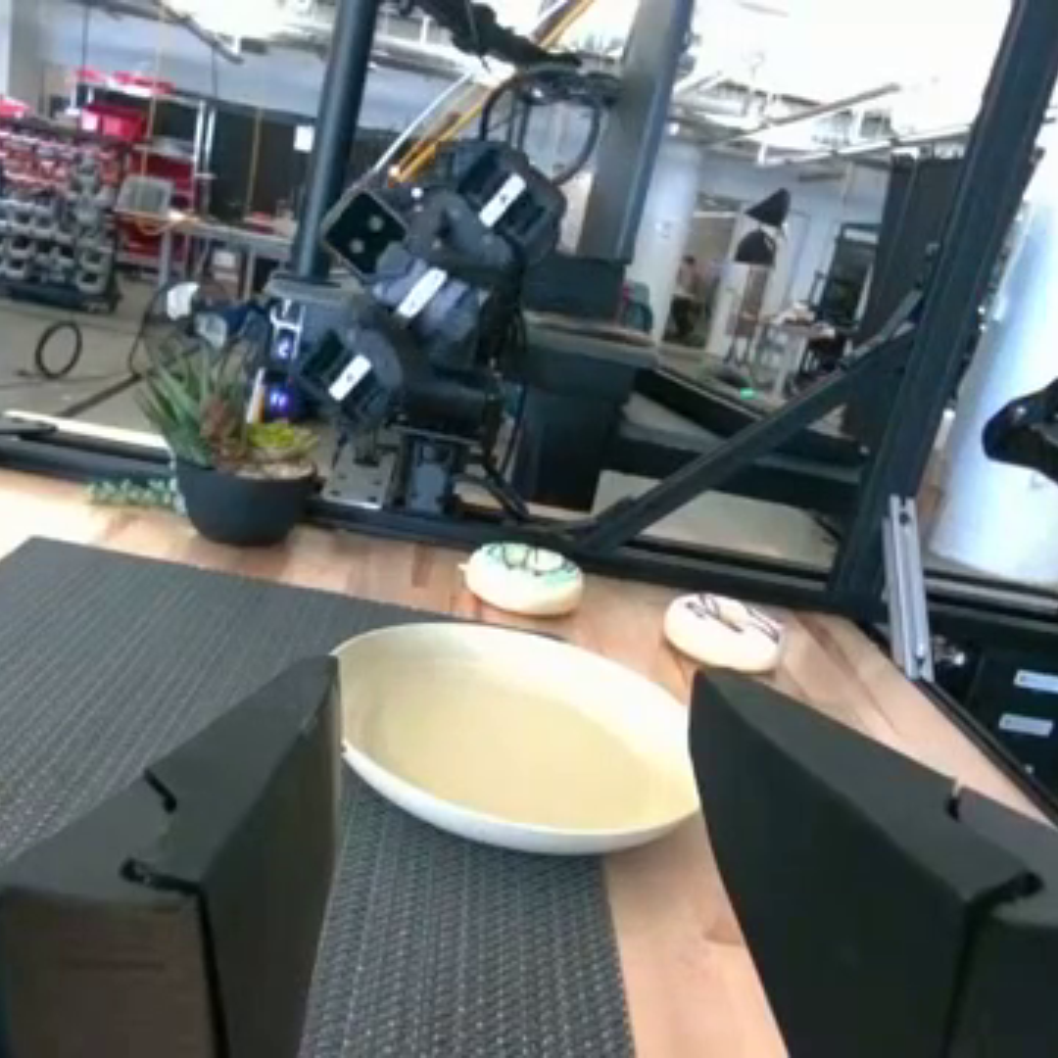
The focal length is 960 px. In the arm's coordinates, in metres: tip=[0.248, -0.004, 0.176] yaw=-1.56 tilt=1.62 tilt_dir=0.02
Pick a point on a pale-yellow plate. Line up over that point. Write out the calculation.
Pale-yellow plate: at (521, 733)
Spot straight below the gripper: below the picture
Gap right in the picture ≈ 0.053 m
Gap up in the picture ≈ 0.295 m
Picture right, in the arm's axes = (cos(yaw), sin(yaw)) = (cos(-1.56), sin(-1.56)) = (0.011, -1.000)
Picture up, in the arm's axes = (-sin(yaw), cos(yaw)) = (1.000, 0.011)
Move = gap right · picture right + gap up · picture up = 0.053 · (0.011, -1.000) + 0.295 · (1.000, 0.011) = (0.296, -0.050) m
Target = tip + move = (0.248, -0.004) + (0.296, -0.050) = (0.544, -0.054) m
Length of the move = √(0.296² + (-0.050)²) = 0.300 m
Lined up already (within 0.02 m)? 0.300 ≥ 0.02, so no
